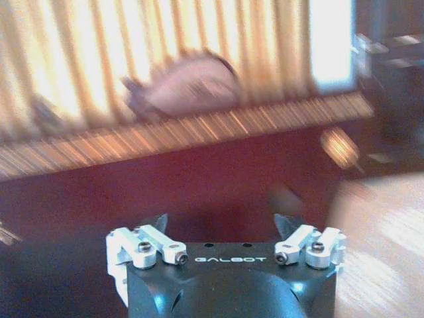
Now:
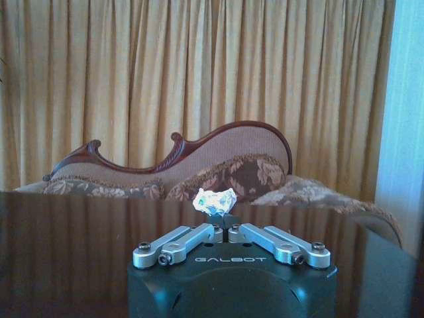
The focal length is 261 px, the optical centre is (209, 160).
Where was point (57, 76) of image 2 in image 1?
out of view
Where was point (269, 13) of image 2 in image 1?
out of view
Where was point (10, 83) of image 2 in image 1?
out of view
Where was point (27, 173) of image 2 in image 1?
out of view
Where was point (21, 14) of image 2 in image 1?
out of view
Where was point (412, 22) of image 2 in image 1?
out of view
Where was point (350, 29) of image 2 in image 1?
out of view
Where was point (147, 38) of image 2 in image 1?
out of view
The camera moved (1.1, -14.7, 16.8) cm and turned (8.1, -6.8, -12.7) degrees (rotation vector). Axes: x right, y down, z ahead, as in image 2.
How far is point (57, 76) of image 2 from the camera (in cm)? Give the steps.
Same point in image 1: out of view, so can't triangulate
Depth ~ 224.8 cm
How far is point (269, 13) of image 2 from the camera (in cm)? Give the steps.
Same point in image 1: out of view, so can't triangulate
Depth ~ 227.2 cm
